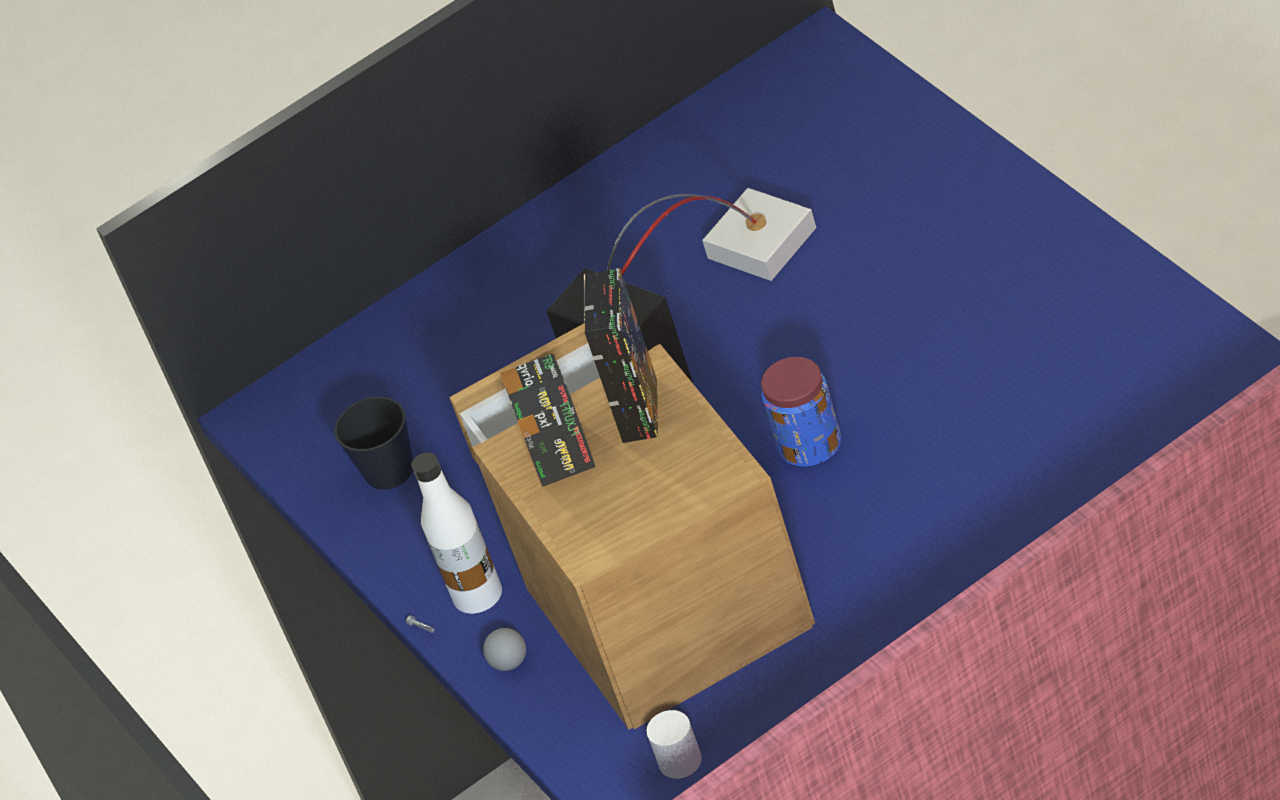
Question: does the camera sit more than 20 feet from the spot at pixel (321, 648)
Answer: No.

Question: What's the distance between the bottle at (455, 540) and the box at (548, 419)? Round it.
Answer: Around 1 foot.

Question: Compute the depth of the bottle at (455, 540) in camera coordinates. Round it.
Answer: Around 14 feet.

Question: What is the distance between the camera and the spot at pixel (826, 449)? Round it.
Answer: Around 15 feet.

Question: The spot at pixel (807, 80) and the box at (548, 419): which is further from the camera?
Answer: The spot at pixel (807, 80).

Question: Out of the cylinder at (674, 744) and the spot at pixel (827, 169), which one is the farther away?
Answer: The spot at pixel (827, 169).

Question: Estimate how far from the lens the spot at pixel (756, 587) is. Round it.
Answer: Around 14 feet.

